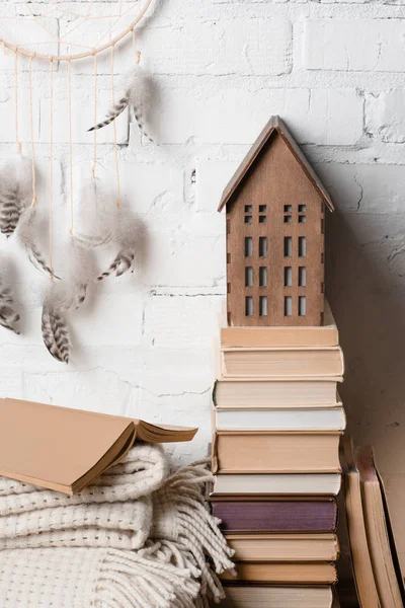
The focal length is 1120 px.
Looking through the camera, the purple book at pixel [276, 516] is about 117.0 cm away.
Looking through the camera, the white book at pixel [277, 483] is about 116.3 cm away.
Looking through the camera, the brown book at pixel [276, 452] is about 115.9 cm away.
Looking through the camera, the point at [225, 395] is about 114.9 cm away.
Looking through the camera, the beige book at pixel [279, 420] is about 115.2 cm away.
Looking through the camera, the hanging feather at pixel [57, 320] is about 132.8 cm away.
